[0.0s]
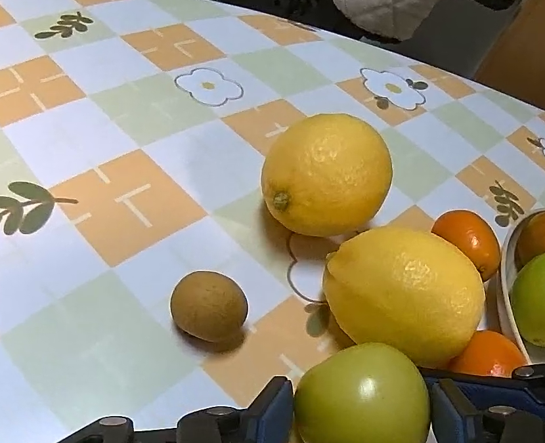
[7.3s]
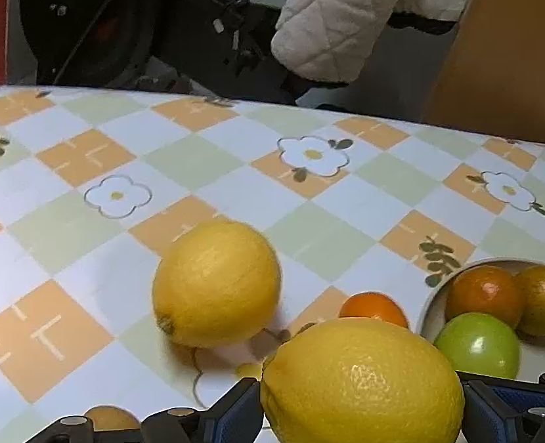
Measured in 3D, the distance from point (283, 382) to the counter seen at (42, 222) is 203 millimetres.
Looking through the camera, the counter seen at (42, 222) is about 278 millimetres away.
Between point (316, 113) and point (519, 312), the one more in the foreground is point (519, 312).
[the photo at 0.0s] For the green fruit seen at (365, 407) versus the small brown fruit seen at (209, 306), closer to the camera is the green fruit.
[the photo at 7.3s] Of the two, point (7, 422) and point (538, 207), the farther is point (538, 207).
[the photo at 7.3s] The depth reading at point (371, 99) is 1247 millimetres.
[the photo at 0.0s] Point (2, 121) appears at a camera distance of 233 millimetres.
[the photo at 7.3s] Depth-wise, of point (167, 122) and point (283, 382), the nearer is point (283, 382).
